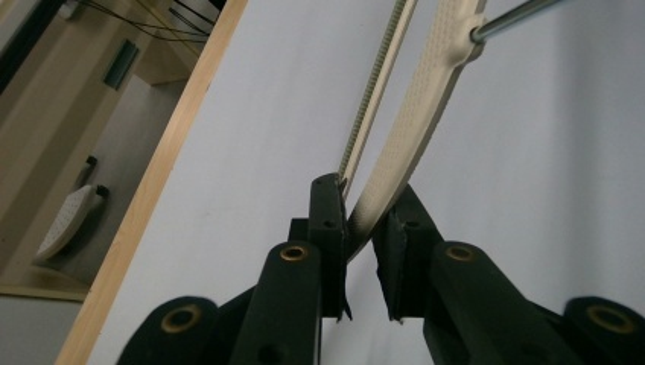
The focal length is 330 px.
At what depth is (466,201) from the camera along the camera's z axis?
22.9 cm

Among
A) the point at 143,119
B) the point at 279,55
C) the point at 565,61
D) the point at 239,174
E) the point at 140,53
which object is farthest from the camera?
the point at 143,119

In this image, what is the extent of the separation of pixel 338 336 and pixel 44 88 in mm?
1375

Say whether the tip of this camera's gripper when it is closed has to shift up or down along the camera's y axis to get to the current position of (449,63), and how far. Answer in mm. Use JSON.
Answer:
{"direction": "up", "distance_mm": 31}

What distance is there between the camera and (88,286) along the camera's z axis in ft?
4.566

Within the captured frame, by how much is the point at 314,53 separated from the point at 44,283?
56.15 inches

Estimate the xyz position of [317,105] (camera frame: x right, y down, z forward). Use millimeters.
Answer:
(-5, -78, 339)

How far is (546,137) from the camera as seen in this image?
22.0 cm

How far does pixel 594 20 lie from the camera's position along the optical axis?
23.6 centimetres

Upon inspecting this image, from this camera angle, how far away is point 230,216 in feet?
1.091

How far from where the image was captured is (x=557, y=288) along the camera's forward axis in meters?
0.185

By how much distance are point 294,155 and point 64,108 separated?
1254mm

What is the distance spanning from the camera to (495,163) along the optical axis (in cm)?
23.0

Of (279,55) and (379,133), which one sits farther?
(279,55)

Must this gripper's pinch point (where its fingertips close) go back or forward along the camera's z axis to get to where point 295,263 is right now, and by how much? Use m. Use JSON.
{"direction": "back", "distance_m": 0.045}

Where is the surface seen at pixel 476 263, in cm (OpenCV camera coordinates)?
(3.2, 1.7, 6.7)

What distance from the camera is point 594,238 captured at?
186mm

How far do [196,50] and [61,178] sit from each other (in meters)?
0.811

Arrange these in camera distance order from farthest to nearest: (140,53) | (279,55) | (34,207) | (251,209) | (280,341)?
(140,53) → (34,207) → (279,55) → (251,209) → (280,341)

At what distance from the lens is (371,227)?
0.090 meters

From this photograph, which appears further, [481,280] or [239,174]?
[239,174]

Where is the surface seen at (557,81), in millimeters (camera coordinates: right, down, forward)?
(167, -71, 232)

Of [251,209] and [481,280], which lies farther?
[251,209]

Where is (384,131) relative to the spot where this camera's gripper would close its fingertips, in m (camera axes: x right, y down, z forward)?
(0.044, -0.050, 0.174)

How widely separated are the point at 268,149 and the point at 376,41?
0.157m

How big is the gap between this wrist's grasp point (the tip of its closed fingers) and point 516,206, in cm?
15.3

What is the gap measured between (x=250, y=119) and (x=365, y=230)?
0.319 metres
